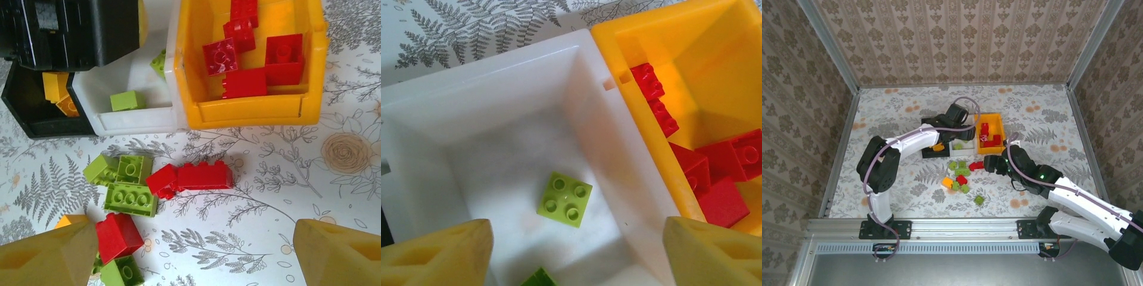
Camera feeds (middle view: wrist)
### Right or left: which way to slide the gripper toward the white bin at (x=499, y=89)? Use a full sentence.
Relative to my fingers, the white bin at (x=499, y=89) is on my left.

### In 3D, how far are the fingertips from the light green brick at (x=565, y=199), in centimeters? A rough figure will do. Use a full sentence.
The distance separating the light green brick at (x=565, y=199) from the fingertips is 7 centimeters.

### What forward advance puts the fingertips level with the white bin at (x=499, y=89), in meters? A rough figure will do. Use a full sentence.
The white bin at (x=499, y=89) lies ahead of the gripper tips, along the gripper axis, by 0.06 meters.

